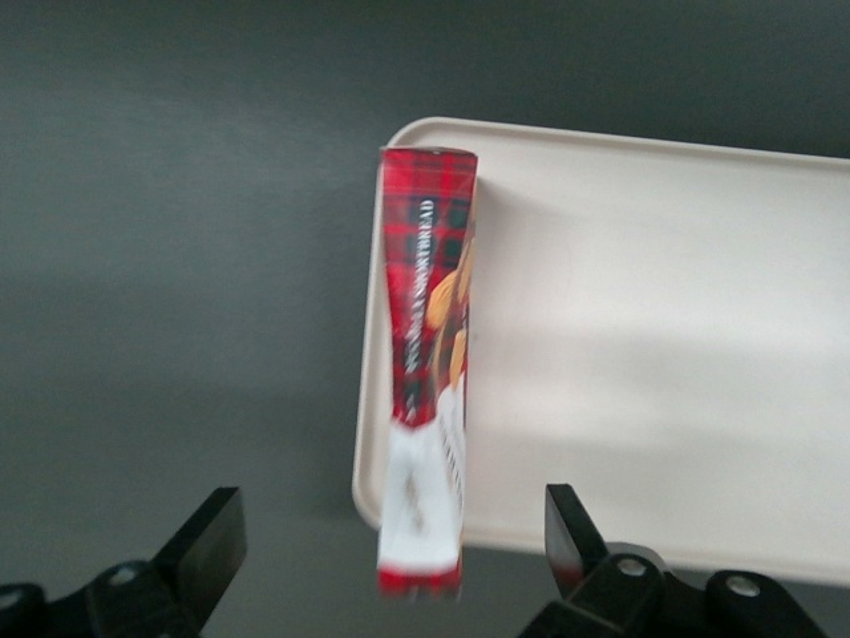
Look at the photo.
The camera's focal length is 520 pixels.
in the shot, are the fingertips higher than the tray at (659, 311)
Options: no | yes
no

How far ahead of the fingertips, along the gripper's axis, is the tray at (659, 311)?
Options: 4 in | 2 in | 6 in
6 in

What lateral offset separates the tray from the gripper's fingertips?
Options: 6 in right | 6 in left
6 in right

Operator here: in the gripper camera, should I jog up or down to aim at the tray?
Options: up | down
up

